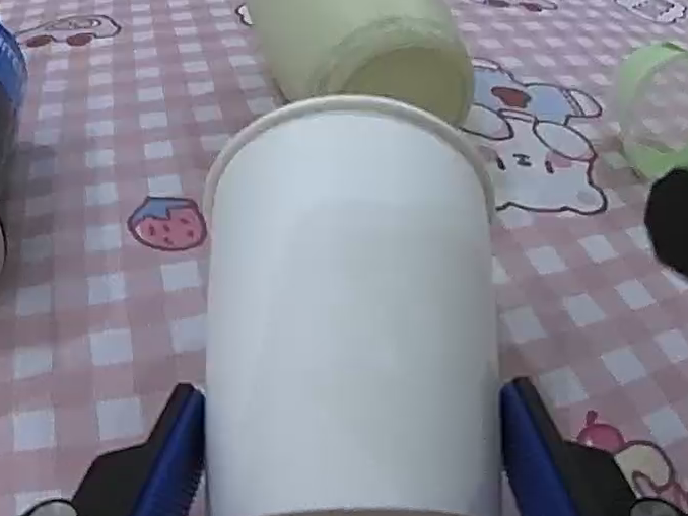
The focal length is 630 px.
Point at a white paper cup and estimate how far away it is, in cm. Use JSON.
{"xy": [352, 301], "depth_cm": 10.3}
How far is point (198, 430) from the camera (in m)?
0.106
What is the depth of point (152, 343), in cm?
16.8
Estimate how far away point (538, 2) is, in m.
0.415
